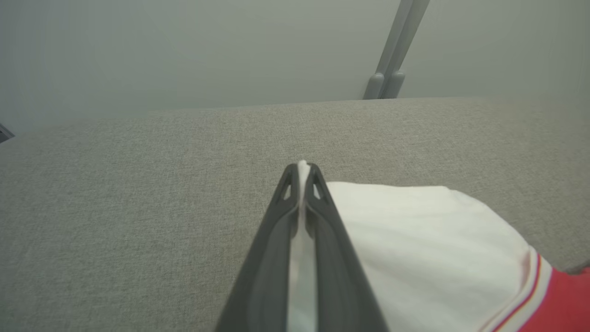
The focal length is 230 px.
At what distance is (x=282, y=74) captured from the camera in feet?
1.79

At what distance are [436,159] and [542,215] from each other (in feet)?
0.33

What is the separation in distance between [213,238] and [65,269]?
0.340 ft

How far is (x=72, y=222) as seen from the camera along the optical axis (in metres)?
0.17

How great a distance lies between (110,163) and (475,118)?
425mm

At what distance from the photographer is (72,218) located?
0.565 feet

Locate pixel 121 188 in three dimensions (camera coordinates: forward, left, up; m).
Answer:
(0.191, 0.150, -0.026)

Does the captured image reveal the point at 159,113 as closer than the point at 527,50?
Yes

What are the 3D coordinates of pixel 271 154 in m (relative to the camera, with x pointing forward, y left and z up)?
(0.223, 0.023, 0.004)

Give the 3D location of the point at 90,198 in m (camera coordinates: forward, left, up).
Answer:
(0.184, 0.173, -0.034)

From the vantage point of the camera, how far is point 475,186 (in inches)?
8.22

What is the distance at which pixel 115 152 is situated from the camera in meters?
0.22

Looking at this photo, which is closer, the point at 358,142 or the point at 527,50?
the point at 358,142

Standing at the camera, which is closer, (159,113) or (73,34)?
(159,113)

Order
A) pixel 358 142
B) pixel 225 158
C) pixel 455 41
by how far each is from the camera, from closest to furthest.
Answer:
pixel 225 158 < pixel 358 142 < pixel 455 41

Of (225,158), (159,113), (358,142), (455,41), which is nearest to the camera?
(225,158)

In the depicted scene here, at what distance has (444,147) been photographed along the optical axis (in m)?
0.24

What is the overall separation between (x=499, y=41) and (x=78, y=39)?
3.224 feet

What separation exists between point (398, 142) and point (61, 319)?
1.014 ft

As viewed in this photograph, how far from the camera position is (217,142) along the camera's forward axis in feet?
0.76

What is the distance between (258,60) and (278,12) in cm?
10.8

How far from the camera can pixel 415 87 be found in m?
0.66

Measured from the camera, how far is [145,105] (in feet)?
1.79
